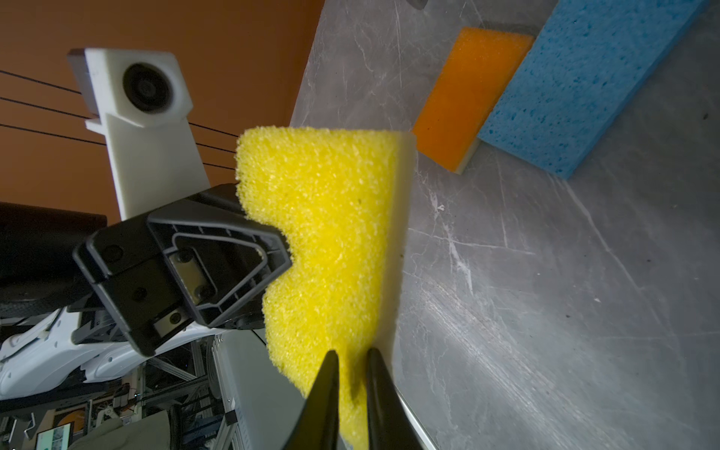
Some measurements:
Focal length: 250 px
Suppose the orange sponge at (486, 57) gets flicked horizontally so it leaves the picture as soon as possible. Does it go left or right?
right
Poking the orange sponge at (486, 57) so it drifts away from the yellow sponge at (323, 185): right or left side, as the camera sees it?
left
If the orange sponge at (486, 57) is ranked as less distant from the camera than the yellow sponge at (323, 185), is that ranking correct or wrong?
wrong
